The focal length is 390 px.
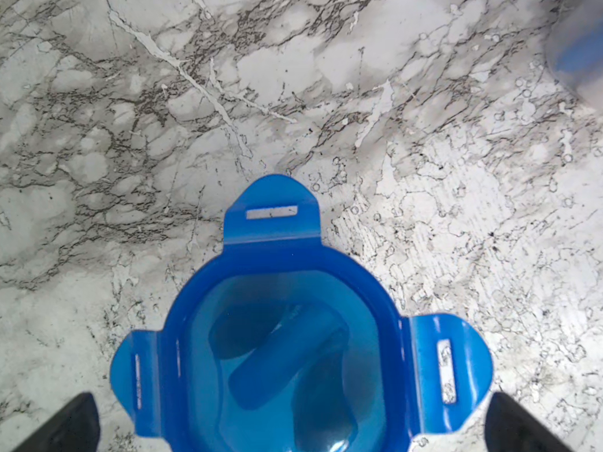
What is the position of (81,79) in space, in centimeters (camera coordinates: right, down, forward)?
(-16.5, -10.3, 27.5)

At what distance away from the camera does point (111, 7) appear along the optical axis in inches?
10.70

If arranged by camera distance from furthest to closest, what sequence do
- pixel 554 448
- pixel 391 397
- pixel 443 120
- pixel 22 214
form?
pixel 22 214 → pixel 443 120 → pixel 391 397 → pixel 554 448

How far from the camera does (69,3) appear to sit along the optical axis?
0.898 feet

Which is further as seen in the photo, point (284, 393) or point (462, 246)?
point (462, 246)

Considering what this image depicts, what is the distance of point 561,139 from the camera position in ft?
0.833

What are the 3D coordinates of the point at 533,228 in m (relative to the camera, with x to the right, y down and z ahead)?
(0.147, 0.000, 0.256)

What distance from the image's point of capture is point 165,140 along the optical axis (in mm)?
271

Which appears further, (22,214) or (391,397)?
(22,214)

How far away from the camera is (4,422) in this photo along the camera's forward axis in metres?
0.285

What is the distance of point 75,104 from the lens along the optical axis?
27.6 cm

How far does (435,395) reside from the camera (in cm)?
10.9

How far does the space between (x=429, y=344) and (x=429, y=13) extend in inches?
8.93

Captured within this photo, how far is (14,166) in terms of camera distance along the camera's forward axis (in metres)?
0.280

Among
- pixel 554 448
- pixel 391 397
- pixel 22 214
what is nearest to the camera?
pixel 554 448

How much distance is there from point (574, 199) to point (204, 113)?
24.8 cm

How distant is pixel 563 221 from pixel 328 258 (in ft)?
0.685

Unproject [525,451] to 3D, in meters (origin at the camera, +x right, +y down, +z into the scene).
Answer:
(0.044, 0.042, 0.084)

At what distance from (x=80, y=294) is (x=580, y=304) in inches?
13.17

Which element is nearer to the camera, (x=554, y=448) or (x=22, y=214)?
(x=554, y=448)

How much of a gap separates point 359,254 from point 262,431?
154mm

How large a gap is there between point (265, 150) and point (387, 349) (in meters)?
0.180

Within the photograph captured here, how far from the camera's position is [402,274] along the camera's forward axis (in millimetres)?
262
